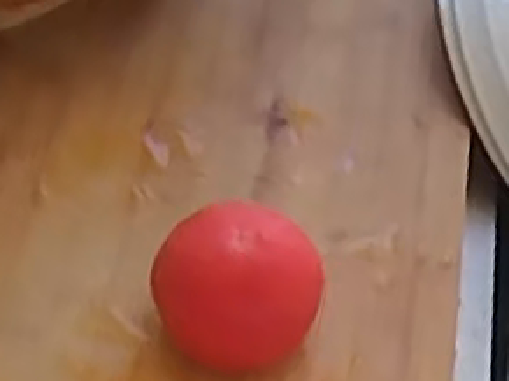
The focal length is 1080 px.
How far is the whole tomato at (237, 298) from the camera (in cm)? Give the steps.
Edges: (150, 284), (324, 284)
Physical size ≈ 7.0 cm
Size in pixels = 324 − 150 = 174 px
Depth = focal length × physical size / size in pixels = 1080 × 7.0 / 174 = 43.4 cm
